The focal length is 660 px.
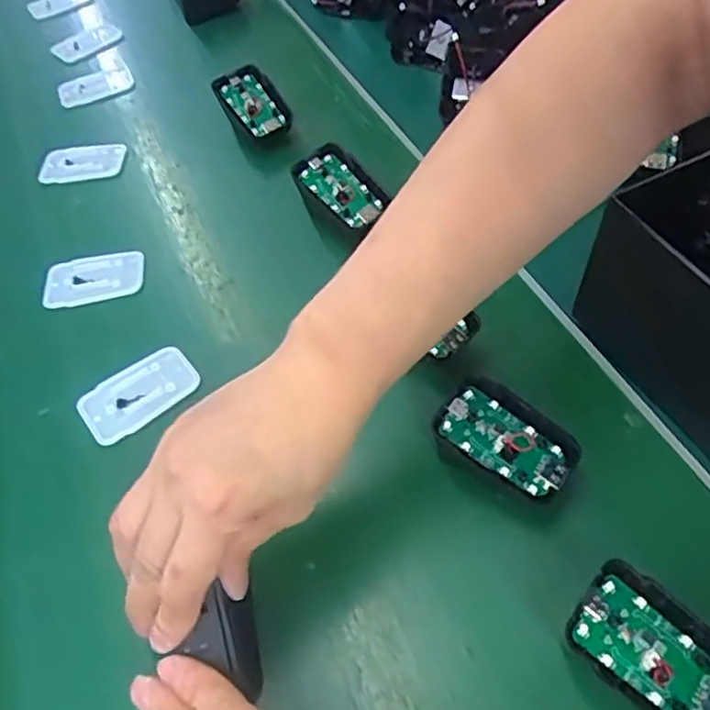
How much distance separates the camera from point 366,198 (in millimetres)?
454

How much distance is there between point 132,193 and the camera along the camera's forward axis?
51.7 centimetres

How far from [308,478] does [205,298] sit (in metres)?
0.225

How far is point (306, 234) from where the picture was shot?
0.467 m

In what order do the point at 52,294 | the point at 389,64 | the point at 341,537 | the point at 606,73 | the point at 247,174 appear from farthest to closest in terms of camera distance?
the point at 389,64 → the point at 247,174 → the point at 52,294 → the point at 341,537 → the point at 606,73

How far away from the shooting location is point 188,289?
45.5 centimetres

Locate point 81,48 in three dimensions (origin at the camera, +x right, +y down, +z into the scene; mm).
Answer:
(-276, -310, 662)

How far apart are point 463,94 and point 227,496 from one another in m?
0.393

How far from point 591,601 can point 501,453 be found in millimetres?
80

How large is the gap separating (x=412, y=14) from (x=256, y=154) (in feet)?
0.623

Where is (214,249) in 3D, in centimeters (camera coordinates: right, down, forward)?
(-10.2, -7.6, 47.3)

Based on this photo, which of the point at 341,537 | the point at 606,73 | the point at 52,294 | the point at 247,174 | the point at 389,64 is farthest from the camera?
the point at 389,64

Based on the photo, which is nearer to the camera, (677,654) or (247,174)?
(677,654)

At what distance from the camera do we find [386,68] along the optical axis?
1.931ft

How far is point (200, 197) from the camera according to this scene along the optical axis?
0.509m

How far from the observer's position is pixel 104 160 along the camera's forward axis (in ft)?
1.751

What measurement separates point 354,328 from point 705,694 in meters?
0.200

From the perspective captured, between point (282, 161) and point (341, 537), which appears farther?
point (282, 161)

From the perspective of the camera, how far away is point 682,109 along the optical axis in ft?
0.869

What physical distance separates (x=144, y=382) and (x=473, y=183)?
238mm

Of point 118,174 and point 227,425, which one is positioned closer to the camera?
point 227,425

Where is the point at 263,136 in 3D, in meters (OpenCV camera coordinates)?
(-0.073, -0.174, 0.522)

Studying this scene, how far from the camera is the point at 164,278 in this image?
1.502ft
